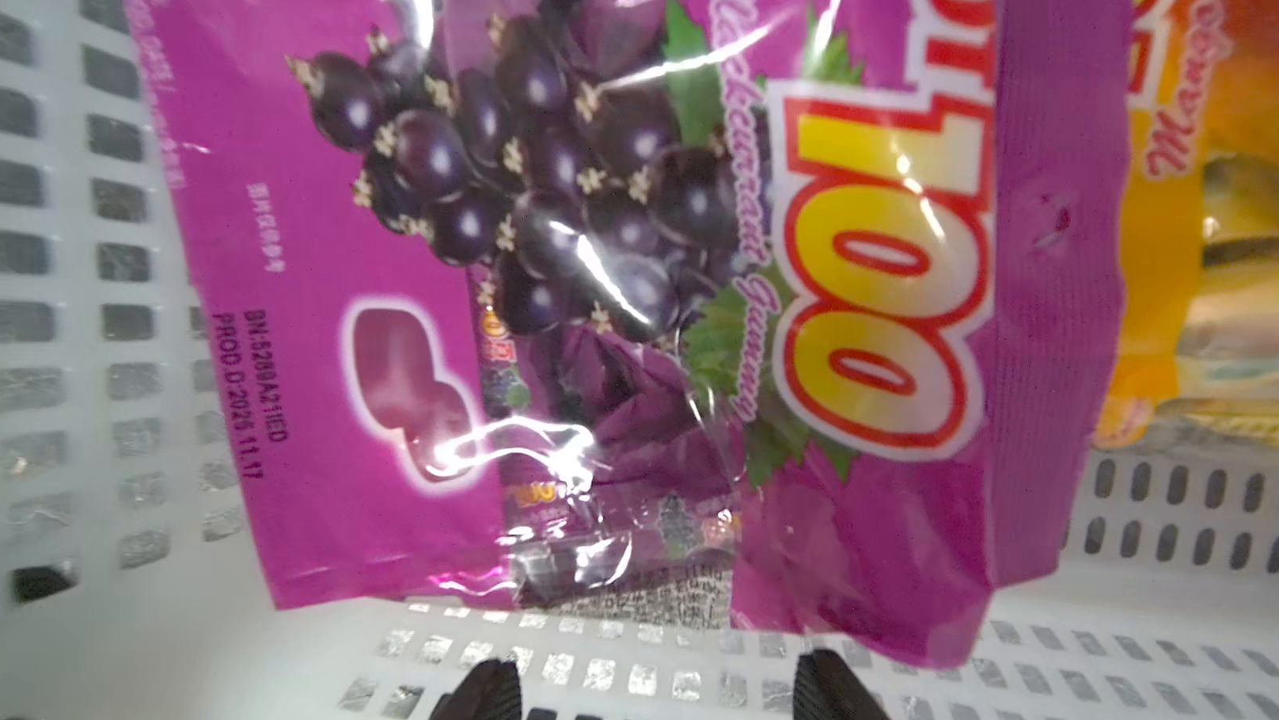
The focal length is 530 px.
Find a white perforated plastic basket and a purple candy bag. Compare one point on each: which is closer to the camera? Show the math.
White perforated plastic basket: at (1250, 575), depth ≈ 15.5 cm
Purple candy bag: at (648, 228), depth ≈ 9.3 cm
Comparison: 9.3 < 15.5
Closer: purple candy bag
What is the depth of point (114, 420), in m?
0.103
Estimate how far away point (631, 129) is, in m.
0.088
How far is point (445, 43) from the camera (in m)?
0.090
